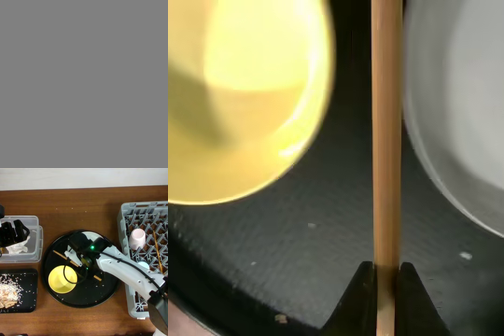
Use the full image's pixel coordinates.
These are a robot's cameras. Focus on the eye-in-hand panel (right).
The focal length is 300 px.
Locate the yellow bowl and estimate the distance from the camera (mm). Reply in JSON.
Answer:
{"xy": [206, 93], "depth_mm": 166}

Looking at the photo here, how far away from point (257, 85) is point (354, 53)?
5.2 cm

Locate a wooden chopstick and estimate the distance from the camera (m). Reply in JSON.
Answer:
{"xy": [384, 140], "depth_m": 0.082}

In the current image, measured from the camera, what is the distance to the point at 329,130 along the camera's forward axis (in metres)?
0.164

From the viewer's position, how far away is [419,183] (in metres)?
0.164

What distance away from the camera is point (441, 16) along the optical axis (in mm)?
134

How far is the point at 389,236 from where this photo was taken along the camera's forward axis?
0.087 metres

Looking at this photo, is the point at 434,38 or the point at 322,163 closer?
the point at 434,38

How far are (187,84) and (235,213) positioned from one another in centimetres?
7.5

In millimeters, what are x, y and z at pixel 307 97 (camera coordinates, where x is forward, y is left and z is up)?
(153, 13, 35)

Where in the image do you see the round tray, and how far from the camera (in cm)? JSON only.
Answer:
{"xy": [466, 254], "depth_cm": 17.2}

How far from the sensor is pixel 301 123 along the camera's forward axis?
0.510 ft

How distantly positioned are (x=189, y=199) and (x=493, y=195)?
14.7 cm

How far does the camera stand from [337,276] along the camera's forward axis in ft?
0.626

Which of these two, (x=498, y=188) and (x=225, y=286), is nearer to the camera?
(x=498, y=188)

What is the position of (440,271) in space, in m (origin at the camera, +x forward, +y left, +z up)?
(0.179, -0.064, -0.063)

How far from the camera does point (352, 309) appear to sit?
0.212ft

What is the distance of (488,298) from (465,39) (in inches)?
6.08

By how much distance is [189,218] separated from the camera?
0.635 feet

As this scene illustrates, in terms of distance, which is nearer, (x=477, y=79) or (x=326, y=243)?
(x=477, y=79)
